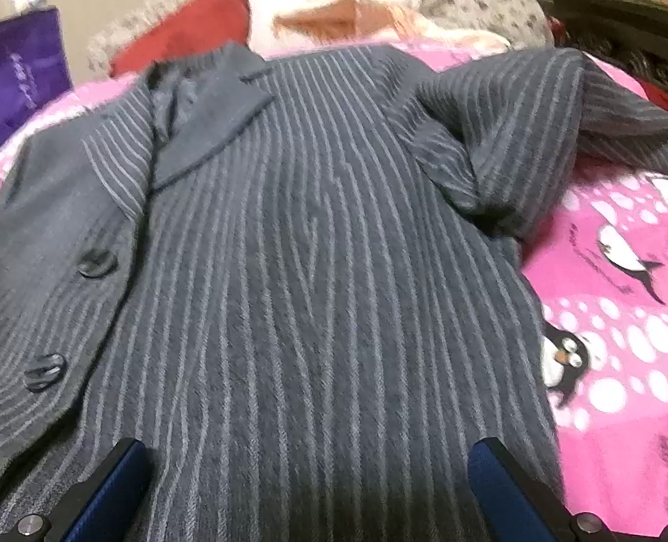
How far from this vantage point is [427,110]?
23.8 centimetres

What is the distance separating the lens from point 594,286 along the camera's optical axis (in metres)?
0.165

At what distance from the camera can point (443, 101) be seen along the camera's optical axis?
0.212m

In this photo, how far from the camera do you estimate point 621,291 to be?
0.532 ft

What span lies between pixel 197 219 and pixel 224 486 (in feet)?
0.482

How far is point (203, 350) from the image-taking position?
0.128 metres

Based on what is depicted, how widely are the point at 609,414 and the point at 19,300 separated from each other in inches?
11.33

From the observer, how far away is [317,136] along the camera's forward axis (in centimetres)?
24.2

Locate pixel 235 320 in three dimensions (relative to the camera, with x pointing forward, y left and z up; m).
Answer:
(0.139, 0.037, -0.018)

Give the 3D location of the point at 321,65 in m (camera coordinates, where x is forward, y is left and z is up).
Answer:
(0.298, 0.008, 0.183)

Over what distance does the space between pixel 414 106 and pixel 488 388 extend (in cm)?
19.9

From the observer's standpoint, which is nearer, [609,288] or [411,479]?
[411,479]

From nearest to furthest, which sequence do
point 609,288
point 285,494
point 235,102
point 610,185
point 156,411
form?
1. point 285,494
2. point 156,411
3. point 609,288
4. point 610,185
5. point 235,102

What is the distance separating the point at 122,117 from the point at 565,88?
0.338 m

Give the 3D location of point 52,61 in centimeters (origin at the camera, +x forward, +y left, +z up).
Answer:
(55.0, 57.3, 49.0)

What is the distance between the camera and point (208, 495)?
0.088 m

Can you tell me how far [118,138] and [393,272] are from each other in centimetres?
26.3

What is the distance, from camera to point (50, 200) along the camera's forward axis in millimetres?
240

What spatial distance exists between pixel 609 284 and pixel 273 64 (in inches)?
12.69

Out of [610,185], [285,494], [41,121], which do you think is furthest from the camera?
[41,121]

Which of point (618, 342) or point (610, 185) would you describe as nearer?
point (618, 342)

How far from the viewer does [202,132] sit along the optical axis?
27.0 cm
